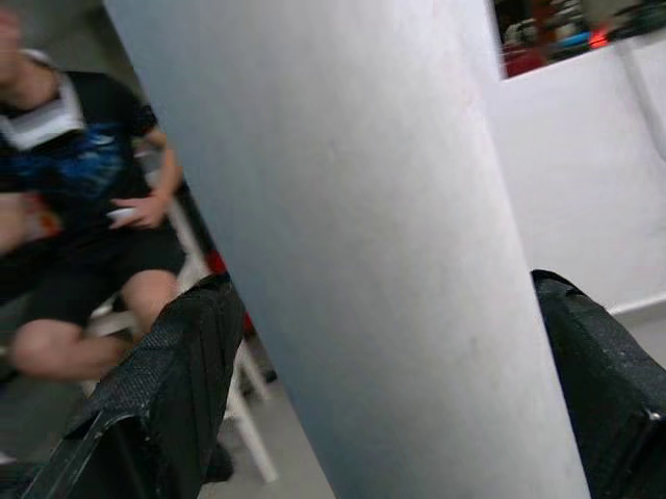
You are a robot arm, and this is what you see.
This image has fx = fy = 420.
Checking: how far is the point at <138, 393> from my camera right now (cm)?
6.1 cm
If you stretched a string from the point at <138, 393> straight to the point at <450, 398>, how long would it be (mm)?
45 mm
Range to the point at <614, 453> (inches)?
2.4 in
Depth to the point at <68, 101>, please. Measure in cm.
95.8 cm
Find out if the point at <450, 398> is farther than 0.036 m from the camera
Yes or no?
yes
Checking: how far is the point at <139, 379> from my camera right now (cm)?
6.3 cm
